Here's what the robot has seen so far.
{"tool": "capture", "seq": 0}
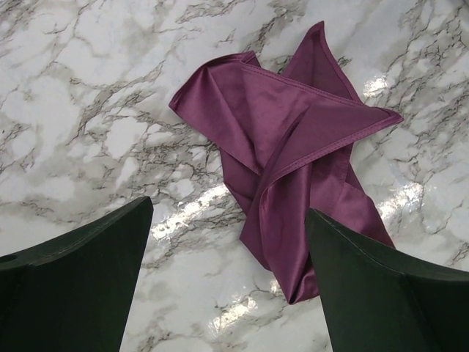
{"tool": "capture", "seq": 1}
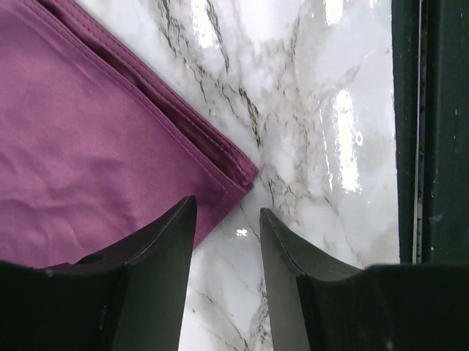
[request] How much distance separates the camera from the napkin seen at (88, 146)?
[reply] 158 mm
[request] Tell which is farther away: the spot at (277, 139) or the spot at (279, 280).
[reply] the spot at (277, 139)
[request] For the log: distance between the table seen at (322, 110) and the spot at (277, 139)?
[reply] 26 mm
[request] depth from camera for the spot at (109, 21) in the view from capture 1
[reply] 140 mm
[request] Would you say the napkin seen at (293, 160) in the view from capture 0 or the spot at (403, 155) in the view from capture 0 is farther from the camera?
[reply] the spot at (403, 155) in the view from capture 0
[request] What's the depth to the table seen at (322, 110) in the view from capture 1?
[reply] 140 mm
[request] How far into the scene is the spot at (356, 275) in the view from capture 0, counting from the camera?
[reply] 84 mm
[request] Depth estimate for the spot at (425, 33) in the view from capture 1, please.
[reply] 126 mm
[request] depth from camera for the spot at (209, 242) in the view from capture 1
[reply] 168 mm
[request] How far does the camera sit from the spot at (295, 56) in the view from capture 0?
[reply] 320 mm
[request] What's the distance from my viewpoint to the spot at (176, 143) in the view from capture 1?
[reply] 151 mm
